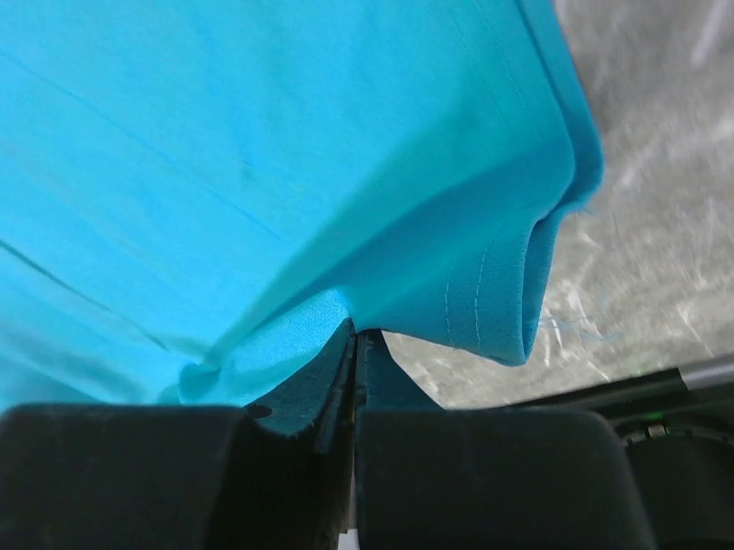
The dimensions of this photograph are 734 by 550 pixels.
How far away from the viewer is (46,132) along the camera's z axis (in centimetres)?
20.2

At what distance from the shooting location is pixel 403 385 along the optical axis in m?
0.09

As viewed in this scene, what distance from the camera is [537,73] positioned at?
0.14 meters

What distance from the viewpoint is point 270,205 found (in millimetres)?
203

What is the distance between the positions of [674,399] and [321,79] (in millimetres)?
225

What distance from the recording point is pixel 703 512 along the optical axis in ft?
0.62

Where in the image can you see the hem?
(505,298)

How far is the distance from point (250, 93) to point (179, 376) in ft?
0.70

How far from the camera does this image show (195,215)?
215 millimetres

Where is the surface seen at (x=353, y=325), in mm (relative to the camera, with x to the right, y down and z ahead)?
(-7, 16, 132)

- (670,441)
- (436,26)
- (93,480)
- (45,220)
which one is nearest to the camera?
(93,480)

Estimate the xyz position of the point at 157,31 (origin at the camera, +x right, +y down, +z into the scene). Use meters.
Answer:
(-0.080, -0.088, 0.163)

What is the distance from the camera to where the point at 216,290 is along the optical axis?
245 millimetres

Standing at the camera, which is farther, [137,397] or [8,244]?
[137,397]

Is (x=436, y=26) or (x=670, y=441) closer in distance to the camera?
(x=436, y=26)

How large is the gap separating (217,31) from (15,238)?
0.614 feet

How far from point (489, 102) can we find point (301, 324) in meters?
0.14

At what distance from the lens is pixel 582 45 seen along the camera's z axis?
14.0 cm
